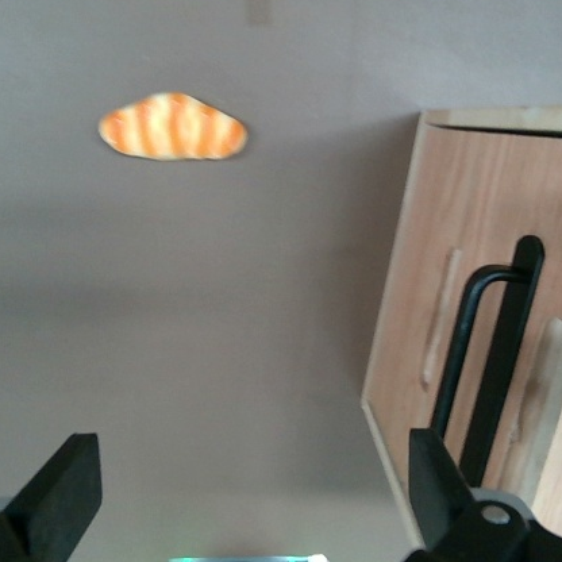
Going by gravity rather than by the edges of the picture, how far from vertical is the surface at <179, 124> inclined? 81 degrees.
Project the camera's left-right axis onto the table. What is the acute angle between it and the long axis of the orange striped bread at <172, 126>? 0 degrees.
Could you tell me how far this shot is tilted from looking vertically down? 18 degrees.
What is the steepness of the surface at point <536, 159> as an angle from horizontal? 90 degrees.
